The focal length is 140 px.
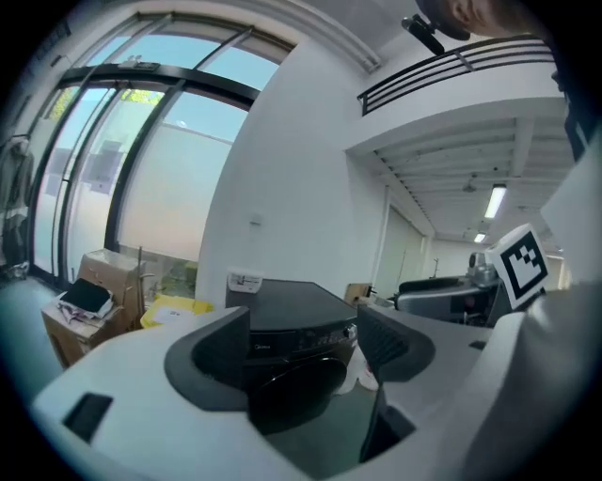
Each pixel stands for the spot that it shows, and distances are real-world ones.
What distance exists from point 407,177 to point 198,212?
3040mm

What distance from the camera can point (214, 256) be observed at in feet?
3.120

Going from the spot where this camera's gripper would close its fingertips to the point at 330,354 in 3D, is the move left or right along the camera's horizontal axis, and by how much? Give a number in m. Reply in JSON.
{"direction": "right", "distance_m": 0.100}

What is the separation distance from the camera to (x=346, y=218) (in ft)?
5.440

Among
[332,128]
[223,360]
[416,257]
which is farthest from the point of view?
[416,257]

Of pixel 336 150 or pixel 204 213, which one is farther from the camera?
pixel 336 150

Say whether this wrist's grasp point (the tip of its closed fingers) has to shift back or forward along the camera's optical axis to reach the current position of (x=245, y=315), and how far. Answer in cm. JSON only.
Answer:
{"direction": "back", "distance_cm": 3.6}

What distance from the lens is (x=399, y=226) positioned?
113.26 inches

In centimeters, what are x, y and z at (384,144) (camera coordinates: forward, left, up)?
(128.1, -90.3, 105.9)

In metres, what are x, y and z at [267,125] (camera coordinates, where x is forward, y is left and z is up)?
(1.056, 0.323, 1.026)

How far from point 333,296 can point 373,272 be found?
162.8 cm

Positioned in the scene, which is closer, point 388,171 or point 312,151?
point 312,151

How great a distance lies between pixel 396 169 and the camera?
1972 millimetres

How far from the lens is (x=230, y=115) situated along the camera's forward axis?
3.767 feet

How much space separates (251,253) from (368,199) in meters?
1.711

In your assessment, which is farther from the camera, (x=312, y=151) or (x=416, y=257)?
(x=416, y=257)

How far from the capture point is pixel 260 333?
0.339 metres

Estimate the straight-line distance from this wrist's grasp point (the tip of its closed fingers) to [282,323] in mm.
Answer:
376

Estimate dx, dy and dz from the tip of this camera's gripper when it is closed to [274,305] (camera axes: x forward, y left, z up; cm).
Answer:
(41.0, 12.3, -21.2)

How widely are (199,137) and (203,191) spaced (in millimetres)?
578

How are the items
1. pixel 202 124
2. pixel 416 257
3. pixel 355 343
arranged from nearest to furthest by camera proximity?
pixel 355 343 → pixel 202 124 → pixel 416 257

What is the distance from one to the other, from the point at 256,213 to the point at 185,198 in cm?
67.5

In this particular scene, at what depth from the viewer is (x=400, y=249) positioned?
298.8 cm

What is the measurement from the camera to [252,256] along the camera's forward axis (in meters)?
1.115

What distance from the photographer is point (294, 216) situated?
128.9cm

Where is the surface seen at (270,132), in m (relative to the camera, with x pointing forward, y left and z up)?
(1.079, 0.296, 0.952)

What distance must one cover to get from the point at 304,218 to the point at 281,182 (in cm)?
39.2
